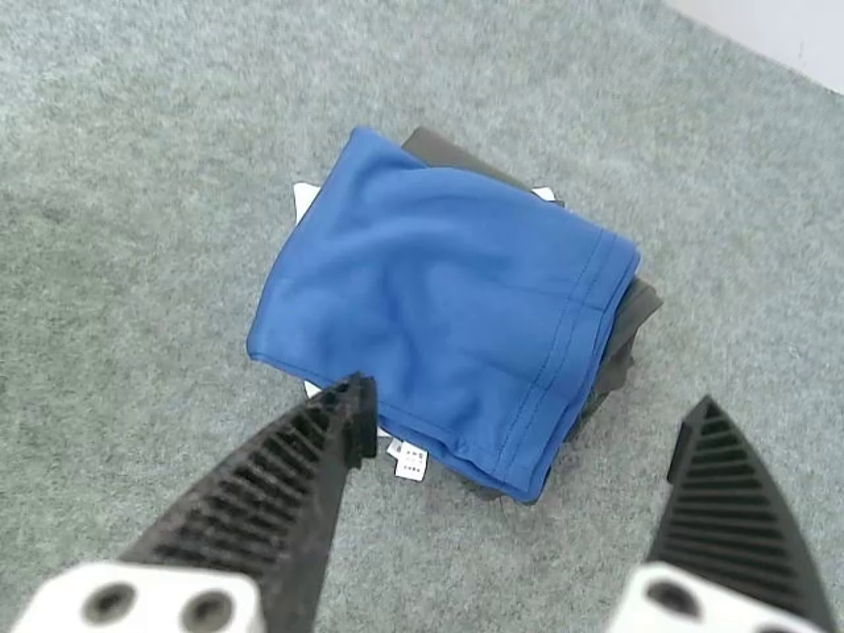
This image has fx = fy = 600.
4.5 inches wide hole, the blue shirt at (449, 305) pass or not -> No
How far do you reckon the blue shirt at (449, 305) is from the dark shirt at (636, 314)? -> Around 4.0 inches
